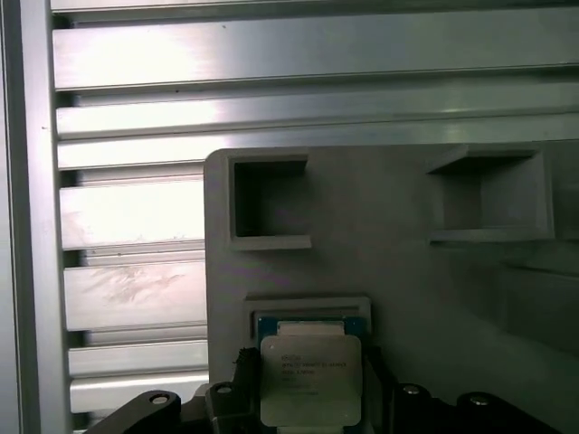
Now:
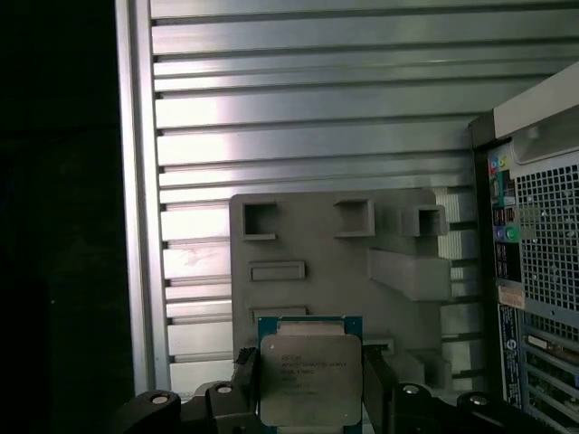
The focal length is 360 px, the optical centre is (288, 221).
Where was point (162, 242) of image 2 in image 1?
[63, 252]
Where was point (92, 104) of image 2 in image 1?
hidden
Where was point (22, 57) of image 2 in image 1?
out of view
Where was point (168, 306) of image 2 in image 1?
[74, 387]
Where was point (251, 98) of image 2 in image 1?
out of view
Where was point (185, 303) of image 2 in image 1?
[109, 382]
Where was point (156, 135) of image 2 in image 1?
[55, 28]
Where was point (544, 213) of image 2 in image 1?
out of view
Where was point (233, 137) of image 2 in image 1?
[215, 33]
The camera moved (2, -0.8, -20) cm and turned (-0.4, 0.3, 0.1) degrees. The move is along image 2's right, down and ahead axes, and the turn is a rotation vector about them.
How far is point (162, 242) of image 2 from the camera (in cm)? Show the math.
Same point in image 1: (63, 252)
Lens distortion: small
Corrected for the turn = (63, 252) rotated by (0.4, -0.3, -0.1) degrees = (61, 250)
Parallax in x = 61 − 162 = -101 px
Pixels from centre = 61 − 288 = -227 px
Depth = (focal length × move right − pixels from centre × move ahead) / parallax = (360 × 2 − (-227) × (-20)) / (-101) = (720 − 4540) / (-101) = -3820 / (-101) = 37.8 cm
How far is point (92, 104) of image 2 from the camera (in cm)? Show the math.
Same point in image 1: hidden, so can't triangulate
Depth by eye ≈ 119.2 cm
